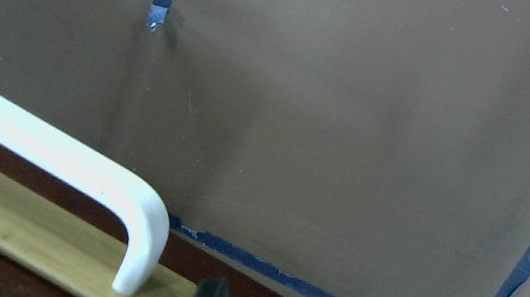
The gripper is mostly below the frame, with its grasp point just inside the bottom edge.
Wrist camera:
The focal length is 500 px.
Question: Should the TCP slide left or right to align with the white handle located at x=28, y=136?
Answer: left

